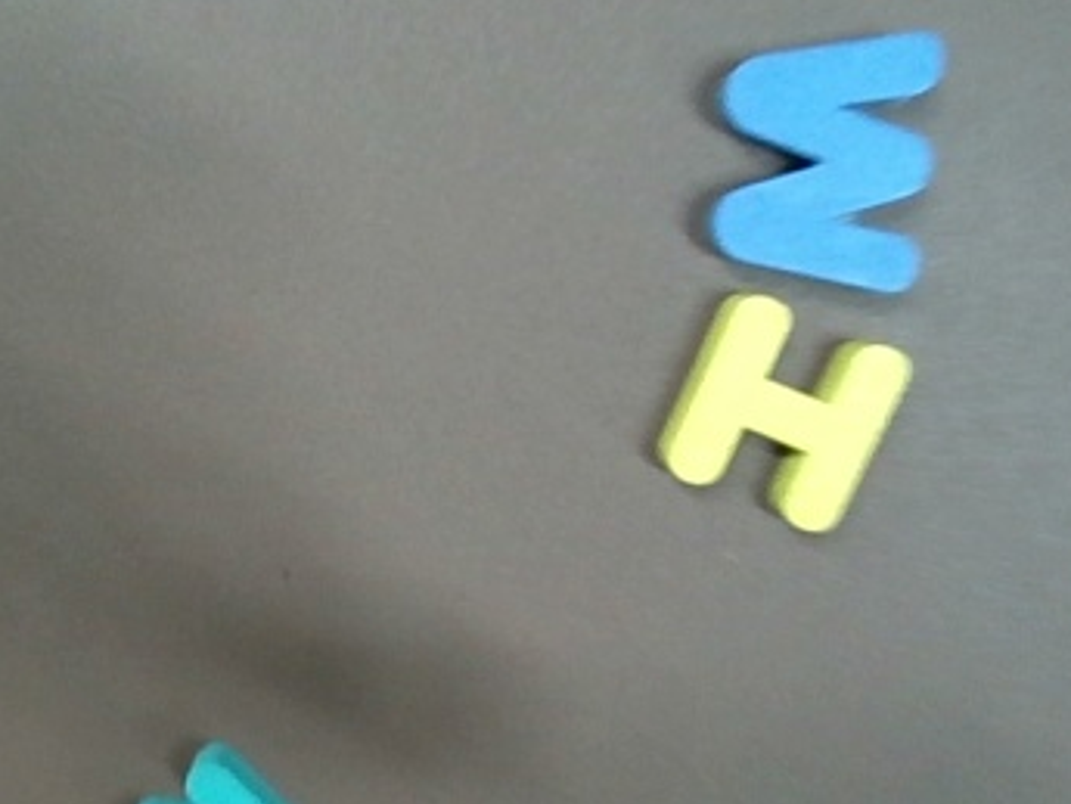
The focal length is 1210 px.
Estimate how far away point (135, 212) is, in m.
0.20
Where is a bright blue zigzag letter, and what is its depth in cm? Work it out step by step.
Pixel: (790, 100)
Endpoints: (809, 274), (837, 43)
Apparent span = √((837 − 809)² + (274 − 43)²) = 233 px
True span ≈ 3.5 cm
Depth = focal length × true span / apparent span = 1210 × 3.5 / 233 = 18.2 cm
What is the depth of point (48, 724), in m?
0.22
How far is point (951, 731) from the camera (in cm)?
20.7
